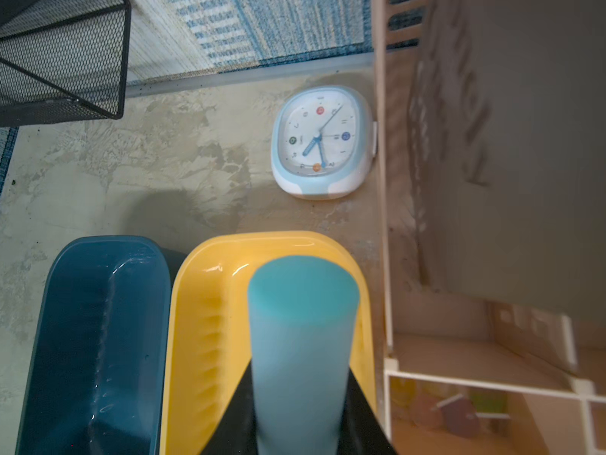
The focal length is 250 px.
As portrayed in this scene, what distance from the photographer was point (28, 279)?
0.37 meters

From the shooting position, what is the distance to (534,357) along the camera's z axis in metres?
0.16

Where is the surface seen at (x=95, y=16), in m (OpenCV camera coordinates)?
(-0.238, -0.224, 0.283)

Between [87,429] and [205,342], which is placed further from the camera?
[87,429]

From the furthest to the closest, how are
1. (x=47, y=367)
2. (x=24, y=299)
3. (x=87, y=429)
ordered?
(x=24, y=299) > (x=87, y=429) > (x=47, y=367)

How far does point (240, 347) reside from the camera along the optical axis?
25.9 centimetres

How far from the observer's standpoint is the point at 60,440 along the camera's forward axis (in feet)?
0.86

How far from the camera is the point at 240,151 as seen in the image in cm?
30.5

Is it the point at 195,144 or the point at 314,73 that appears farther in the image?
the point at 195,144

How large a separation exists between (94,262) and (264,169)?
22.8cm

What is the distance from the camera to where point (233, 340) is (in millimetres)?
260

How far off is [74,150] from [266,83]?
33.1cm

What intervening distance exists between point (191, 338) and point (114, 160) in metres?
0.29

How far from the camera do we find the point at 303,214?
0.882 feet

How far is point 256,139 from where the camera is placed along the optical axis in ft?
0.99

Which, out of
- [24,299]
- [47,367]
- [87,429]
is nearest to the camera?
[47,367]

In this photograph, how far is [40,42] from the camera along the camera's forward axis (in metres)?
0.33

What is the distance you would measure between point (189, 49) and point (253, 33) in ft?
0.31

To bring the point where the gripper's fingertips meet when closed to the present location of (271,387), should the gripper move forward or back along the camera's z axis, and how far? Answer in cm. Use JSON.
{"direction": "back", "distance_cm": 4.2}

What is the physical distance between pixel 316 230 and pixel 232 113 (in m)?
0.18

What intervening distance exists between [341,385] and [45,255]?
50.5 centimetres

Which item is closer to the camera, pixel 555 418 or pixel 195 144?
pixel 555 418

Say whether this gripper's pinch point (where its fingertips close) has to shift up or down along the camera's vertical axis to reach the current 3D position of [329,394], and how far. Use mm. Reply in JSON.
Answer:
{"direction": "up", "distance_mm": 17}

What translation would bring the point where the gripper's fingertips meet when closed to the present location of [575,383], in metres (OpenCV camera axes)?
(0.128, 0.017, 0.026)

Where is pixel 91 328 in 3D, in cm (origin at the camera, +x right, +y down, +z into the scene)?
(-25.4, 11.3, 30.0)

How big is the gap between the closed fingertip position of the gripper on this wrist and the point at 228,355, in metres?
0.19

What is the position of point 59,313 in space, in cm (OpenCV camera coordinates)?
(-26.5, 8.7, 27.1)
